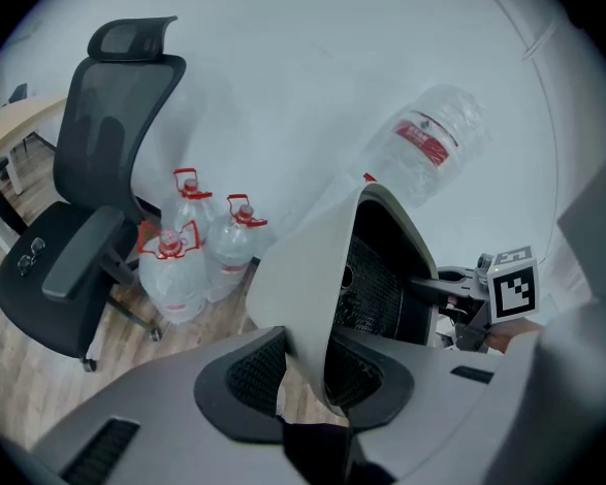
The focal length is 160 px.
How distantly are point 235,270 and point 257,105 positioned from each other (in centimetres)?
78.0

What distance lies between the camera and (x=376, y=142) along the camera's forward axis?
0.477 m

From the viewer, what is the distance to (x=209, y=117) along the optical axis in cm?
50.8

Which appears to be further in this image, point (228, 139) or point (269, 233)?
point (269, 233)

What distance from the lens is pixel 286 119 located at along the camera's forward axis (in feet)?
1.712

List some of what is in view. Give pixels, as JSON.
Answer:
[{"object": "beige wall", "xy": [291, 97]}]

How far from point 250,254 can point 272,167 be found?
0.429 meters

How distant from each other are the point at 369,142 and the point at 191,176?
777 mm

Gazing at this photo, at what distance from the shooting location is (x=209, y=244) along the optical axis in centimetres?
68.6

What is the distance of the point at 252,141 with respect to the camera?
0.587 m

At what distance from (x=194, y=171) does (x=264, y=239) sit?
0.542 m

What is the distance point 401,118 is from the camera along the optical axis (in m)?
0.378

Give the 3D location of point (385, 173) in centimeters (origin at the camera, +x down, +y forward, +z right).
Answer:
(-21.8, 44.1, 26.1)

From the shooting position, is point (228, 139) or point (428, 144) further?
point (228, 139)

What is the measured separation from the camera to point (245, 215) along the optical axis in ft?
2.103

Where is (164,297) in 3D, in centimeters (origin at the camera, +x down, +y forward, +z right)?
(18.1, 39.7, -46.2)

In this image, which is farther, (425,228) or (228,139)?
(425,228)

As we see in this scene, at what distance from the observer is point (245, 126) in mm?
543
